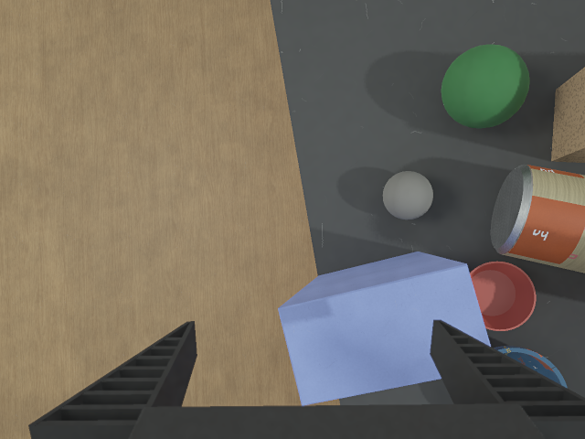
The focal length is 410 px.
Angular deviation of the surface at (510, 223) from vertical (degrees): 1
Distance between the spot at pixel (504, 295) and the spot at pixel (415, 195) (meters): 0.123
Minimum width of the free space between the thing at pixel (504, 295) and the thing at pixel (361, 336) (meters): 0.022
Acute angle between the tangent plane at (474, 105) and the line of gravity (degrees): 40
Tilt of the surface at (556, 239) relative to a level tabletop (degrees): 31
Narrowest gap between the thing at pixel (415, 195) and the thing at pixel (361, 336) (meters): 0.029
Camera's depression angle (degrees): 80
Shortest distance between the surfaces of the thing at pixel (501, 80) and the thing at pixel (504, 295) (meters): 0.112
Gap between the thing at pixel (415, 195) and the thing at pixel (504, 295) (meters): 0.062
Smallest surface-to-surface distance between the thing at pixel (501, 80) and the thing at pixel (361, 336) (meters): 0.114
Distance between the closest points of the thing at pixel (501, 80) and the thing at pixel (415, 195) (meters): 0.053
